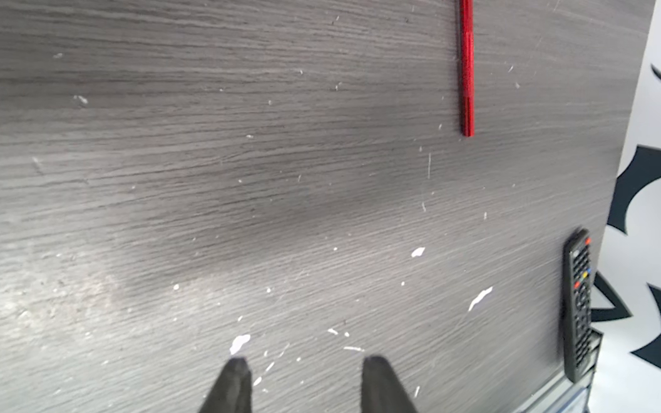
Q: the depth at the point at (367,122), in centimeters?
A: 22.8 centimeters.
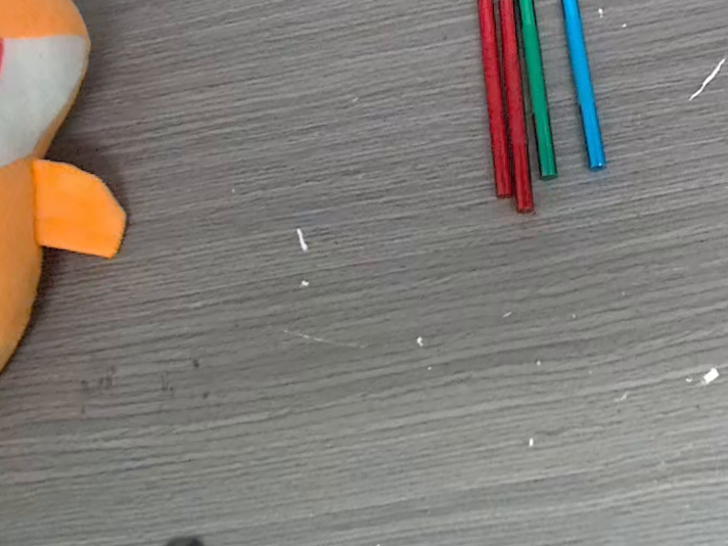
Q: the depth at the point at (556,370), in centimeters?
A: 26.5 centimeters.
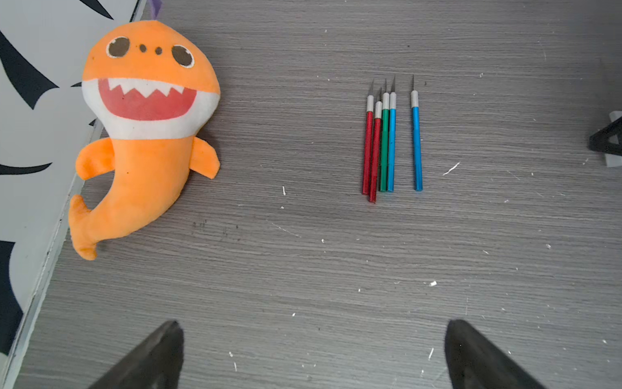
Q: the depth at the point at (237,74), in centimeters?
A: 35.7 centimeters.
